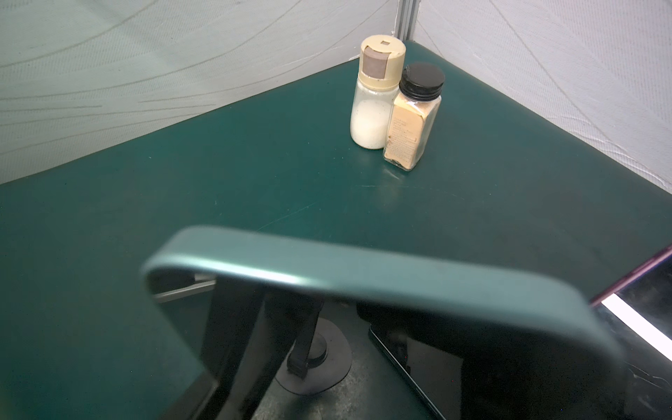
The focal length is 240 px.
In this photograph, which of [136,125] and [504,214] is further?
[136,125]

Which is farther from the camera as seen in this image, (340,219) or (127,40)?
(127,40)

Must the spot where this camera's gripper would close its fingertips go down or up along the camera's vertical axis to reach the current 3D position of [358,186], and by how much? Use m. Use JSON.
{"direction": "up", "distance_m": 0.069}

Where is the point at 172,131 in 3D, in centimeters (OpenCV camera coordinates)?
(-25.5, -9.6, 34.1)

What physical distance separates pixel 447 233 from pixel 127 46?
449 mm

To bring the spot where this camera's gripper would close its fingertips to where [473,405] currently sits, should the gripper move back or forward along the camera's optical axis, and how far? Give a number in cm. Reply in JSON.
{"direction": "back", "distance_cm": 3.5}

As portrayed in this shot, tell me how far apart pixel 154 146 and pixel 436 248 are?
0.39 meters

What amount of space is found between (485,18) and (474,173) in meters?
0.28

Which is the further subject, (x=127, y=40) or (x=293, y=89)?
(x=293, y=89)

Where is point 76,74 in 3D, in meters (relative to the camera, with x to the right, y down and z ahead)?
(-0.334, -0.147, 0.289)

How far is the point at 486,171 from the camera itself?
0.31 m

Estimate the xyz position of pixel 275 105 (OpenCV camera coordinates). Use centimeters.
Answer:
(-11.7, -14.6, 38.0)

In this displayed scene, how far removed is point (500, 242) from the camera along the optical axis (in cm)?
25.6

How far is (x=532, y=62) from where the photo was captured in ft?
1.21

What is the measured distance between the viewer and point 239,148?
326 mm

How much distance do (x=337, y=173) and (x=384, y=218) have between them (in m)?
0.08

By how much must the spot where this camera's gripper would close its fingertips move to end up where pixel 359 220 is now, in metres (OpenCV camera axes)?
(0.014, -0.031, 0.173)

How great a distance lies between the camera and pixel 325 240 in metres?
0.25

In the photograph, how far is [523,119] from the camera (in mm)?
373

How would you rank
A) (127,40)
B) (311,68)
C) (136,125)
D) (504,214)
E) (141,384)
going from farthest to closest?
(311,68) > (136,125) > (127,40) > (504,214) > (141,384)

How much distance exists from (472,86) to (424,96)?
26.0 cm

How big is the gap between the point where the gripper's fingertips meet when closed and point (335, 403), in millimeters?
122

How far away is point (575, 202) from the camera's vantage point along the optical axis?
28.6cm

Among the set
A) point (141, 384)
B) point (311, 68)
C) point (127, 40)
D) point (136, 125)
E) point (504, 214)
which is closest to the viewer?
point (141, 384)

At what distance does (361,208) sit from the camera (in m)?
0.28

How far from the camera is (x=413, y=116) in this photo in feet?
0.81

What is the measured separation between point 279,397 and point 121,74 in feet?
1.35
